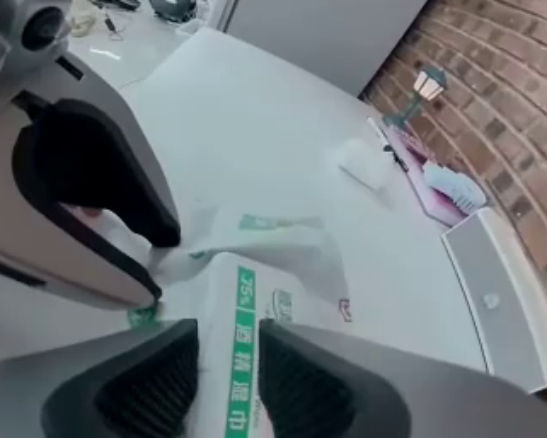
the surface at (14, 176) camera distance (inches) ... 2.3
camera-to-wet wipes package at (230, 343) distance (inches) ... 4.2
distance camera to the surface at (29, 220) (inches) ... 2.5
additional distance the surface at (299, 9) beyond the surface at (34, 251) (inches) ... 21.3
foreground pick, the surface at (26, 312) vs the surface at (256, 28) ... surface at (26, 312)
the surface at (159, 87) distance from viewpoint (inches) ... 10.5
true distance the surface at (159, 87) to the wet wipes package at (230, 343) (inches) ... 11.5
